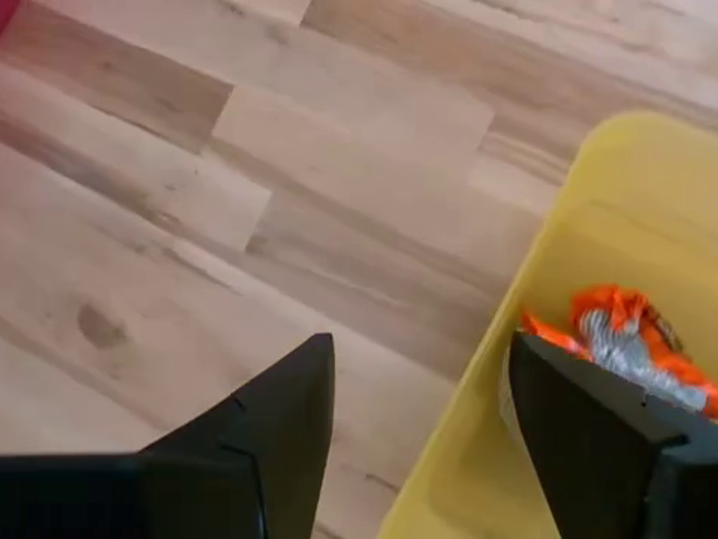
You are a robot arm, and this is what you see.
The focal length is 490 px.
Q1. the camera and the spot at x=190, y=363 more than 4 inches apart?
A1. yes

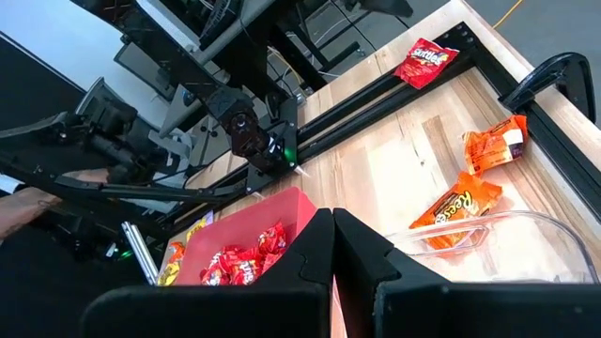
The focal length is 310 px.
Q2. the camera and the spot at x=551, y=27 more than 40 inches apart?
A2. yes

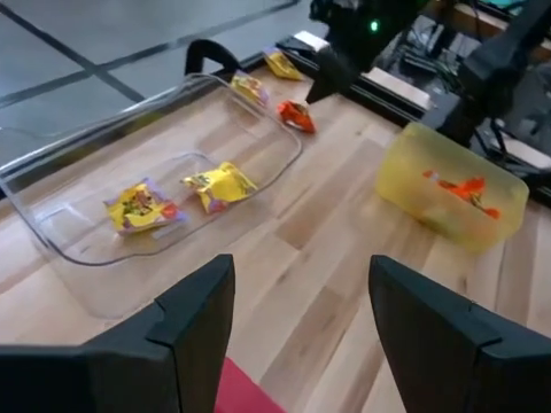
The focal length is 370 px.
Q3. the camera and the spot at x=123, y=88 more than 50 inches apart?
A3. yes

